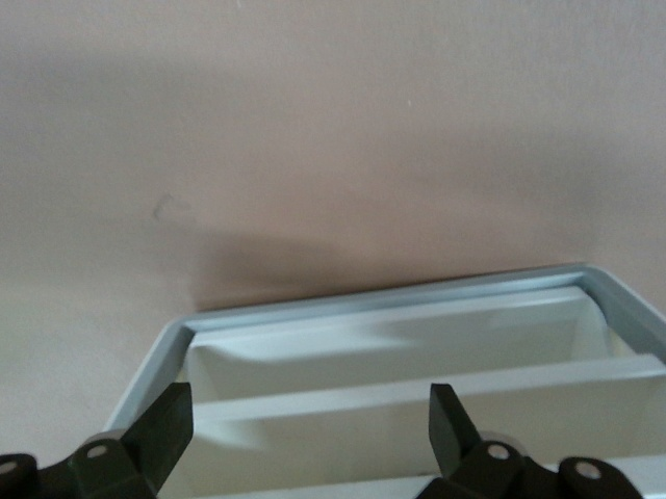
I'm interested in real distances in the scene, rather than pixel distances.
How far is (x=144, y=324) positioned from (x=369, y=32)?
23.9 centimetres

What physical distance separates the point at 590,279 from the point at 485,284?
63 mm

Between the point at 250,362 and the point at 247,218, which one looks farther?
the point at 250,362

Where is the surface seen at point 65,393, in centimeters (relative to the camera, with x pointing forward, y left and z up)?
(32.2, 21.9, -11.3)

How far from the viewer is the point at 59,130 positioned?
22.1 cm

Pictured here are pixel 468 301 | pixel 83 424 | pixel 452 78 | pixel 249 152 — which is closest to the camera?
pixel 452 78

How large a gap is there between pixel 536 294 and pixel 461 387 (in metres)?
0.10

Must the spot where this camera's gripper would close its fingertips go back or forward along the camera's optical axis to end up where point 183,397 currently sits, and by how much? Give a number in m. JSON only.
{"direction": "back", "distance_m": 0.021}

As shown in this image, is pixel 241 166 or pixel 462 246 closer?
pixel 241 166

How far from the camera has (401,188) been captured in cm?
23.5

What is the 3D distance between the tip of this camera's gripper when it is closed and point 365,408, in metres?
0.03

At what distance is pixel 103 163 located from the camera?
23.0 cm

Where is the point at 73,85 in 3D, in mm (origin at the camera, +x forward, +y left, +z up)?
(210, 138, 89)

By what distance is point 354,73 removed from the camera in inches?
8.08

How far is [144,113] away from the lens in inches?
8.54

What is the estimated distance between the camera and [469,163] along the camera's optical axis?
227 mm

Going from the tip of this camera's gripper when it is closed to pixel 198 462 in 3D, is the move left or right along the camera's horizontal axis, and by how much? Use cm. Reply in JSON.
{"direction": "left", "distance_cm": 6.2}

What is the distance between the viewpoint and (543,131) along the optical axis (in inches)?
8.56

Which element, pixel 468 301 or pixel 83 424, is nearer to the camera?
pixel 468 301

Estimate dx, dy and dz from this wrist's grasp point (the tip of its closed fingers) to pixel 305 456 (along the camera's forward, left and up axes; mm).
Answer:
(46, 6, -44)

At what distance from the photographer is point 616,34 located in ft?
0.64

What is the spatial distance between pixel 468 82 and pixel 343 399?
17.1 cm

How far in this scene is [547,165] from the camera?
8.92 inches

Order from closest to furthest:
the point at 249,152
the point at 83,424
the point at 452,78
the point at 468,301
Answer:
the point at 452,78 → the point at 249,152 → the point at 468,301 → the point at 83,424

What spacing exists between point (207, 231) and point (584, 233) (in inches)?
9.17

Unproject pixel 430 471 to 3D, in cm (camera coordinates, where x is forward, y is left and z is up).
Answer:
(22.1, -5.2, -12.0)

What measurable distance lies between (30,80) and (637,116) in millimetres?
321
